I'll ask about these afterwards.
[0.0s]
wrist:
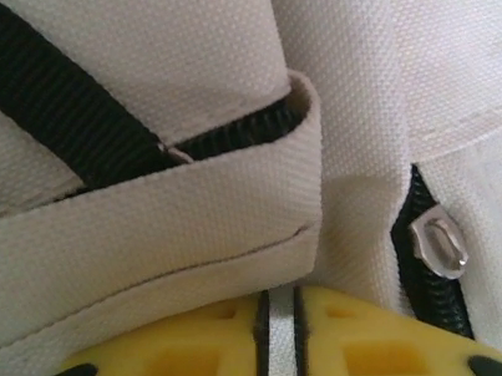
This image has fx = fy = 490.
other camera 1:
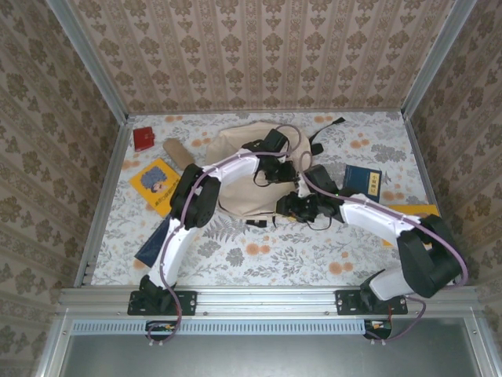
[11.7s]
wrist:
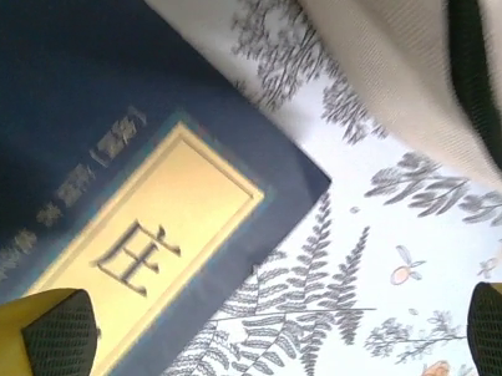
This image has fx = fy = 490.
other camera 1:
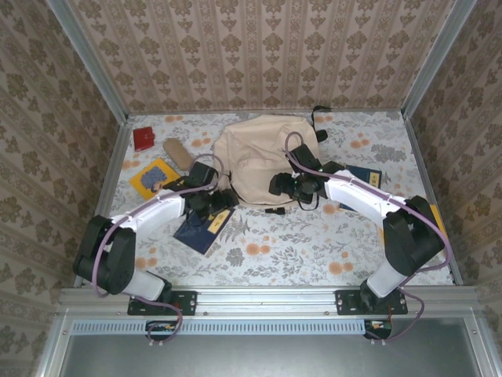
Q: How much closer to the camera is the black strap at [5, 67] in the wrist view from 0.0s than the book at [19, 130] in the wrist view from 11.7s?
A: 1.9 inches
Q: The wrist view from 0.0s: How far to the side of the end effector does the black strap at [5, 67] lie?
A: left by 1.4 inches
